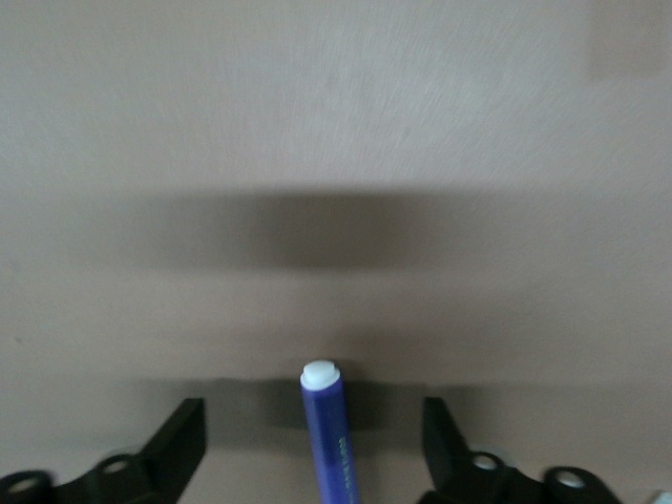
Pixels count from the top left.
- How far do the fingertips need to slide left or right to match up with the purple pen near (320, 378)?
- right by 0.4 centimeters
- In the end effector's frame, what's the up/down move from the current aim to the purple pen?
- up by 1.9 centimeters
